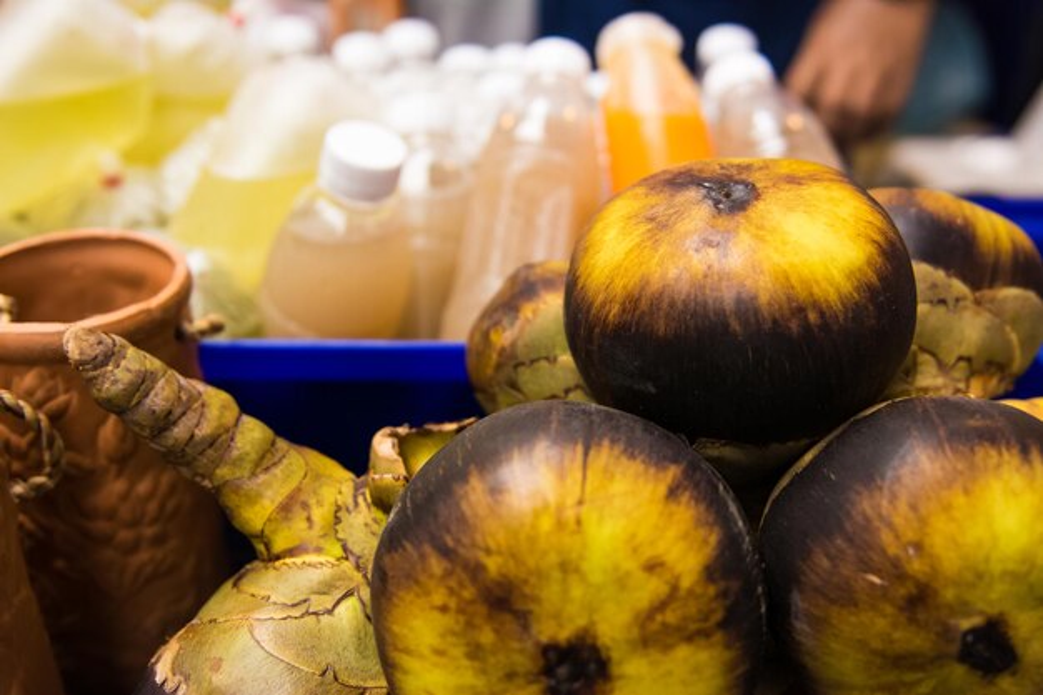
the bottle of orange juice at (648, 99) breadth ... 5 centimeters
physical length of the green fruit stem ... 12 centimeters
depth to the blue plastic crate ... 63 centimeters
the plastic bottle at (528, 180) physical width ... 6 centimeters
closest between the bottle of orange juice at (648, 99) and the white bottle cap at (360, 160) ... the white bottle cap
